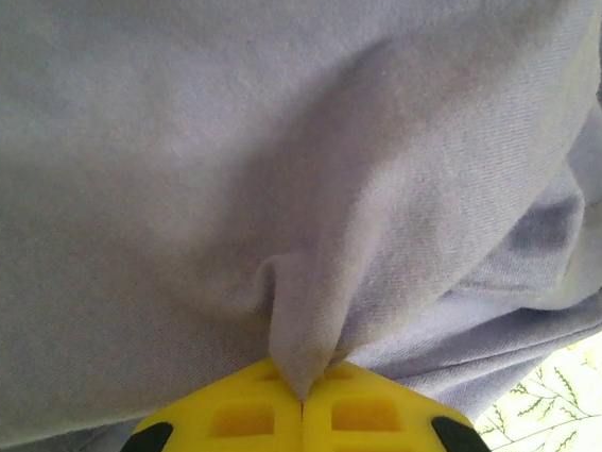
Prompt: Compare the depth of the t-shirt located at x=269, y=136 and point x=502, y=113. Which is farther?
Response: t-shirt located at x=269, y=136

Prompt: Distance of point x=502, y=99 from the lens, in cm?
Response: 9.6

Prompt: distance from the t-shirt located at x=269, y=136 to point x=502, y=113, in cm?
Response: 6.5

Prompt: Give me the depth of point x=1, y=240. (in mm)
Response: 111

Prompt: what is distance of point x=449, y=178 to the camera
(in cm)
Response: 9.2

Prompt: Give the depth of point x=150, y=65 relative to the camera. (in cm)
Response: 12.0

